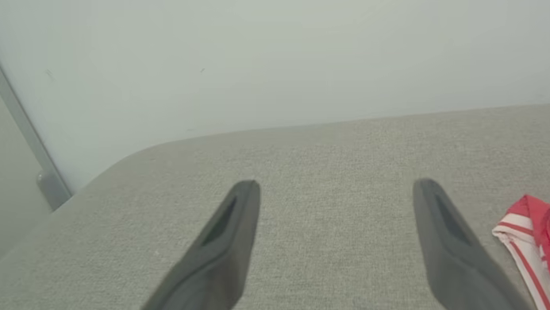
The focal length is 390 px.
(1) Point to the pale wall, then give the depth in metres.
Solution: [353, 10], 0.62 m
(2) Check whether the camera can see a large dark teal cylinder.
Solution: no
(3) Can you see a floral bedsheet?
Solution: no
(4) What's the 3D distance the spot at pixel [117, 98] to the spot at pixel [121, 33]? [metres] A rough figure will do.
Solution: 0.13 m
